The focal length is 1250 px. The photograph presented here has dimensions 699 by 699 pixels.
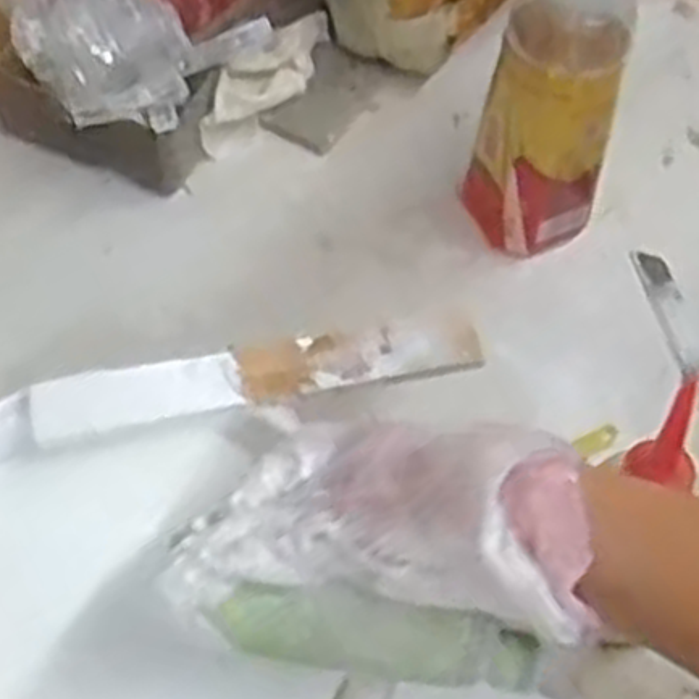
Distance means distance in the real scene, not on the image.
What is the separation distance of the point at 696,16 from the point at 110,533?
559 mm

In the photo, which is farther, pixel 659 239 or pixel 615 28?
pixel 659 239

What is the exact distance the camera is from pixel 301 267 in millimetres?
709

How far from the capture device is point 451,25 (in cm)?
77.8

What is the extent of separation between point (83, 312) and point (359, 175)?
18.5 centimetres

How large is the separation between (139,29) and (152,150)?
6.8 centimetres

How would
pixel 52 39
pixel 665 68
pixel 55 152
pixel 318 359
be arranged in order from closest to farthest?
1. pixel 318 359
2. pixel 52 39
3. pixel 55 152
4. pixel 665 68

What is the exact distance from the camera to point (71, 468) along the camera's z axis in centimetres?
53.3

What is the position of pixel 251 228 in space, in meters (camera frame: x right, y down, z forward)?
(-0.057, -0.070, 0.723)

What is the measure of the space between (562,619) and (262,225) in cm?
37.2

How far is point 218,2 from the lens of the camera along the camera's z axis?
77.7 cm

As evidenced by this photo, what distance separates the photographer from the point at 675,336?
0.706 metres

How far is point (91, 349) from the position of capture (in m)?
0.676

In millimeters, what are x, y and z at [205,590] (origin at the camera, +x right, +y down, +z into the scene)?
(-50, 84, 435)

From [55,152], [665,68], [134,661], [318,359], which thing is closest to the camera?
[134,661]

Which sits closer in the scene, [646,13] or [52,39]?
[52,39]

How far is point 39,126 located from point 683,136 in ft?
1.308

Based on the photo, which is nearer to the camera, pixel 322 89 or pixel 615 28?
pixel 615 28

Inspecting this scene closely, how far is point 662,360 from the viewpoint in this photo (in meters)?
0.697

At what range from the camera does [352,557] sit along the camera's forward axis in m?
0.428

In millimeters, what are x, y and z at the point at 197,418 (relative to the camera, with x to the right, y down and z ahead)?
(-66, 30, 544)

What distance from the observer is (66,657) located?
50.6 centimetres

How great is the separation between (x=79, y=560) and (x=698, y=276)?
0.398 m
